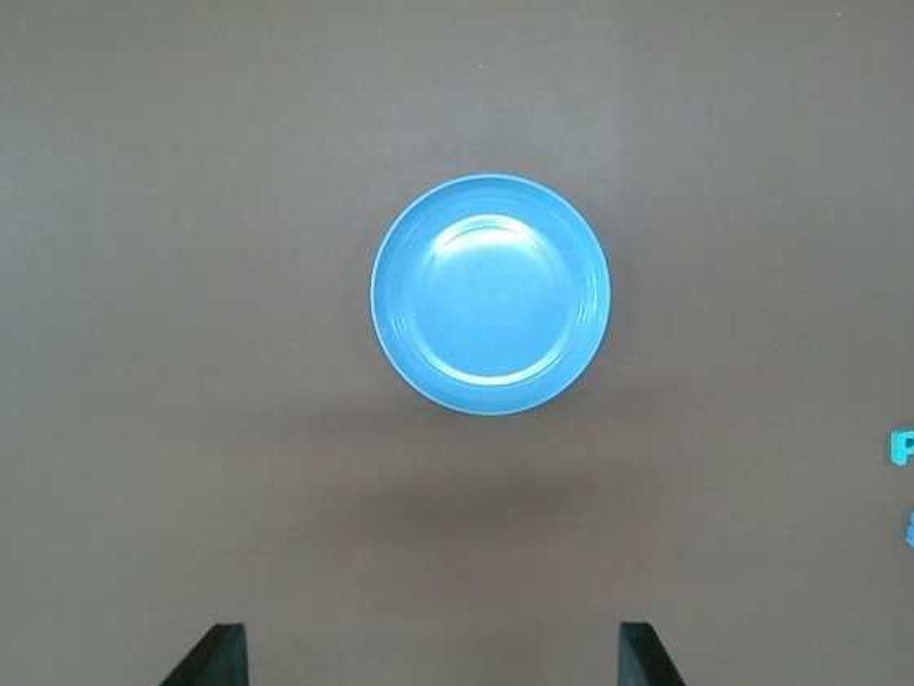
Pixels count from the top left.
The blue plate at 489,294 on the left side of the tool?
No
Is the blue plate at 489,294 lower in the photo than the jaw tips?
No.
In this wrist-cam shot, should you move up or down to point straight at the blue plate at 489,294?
Up, in the camera frame.
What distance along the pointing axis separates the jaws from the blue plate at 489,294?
38.2 cm from the fingertips.
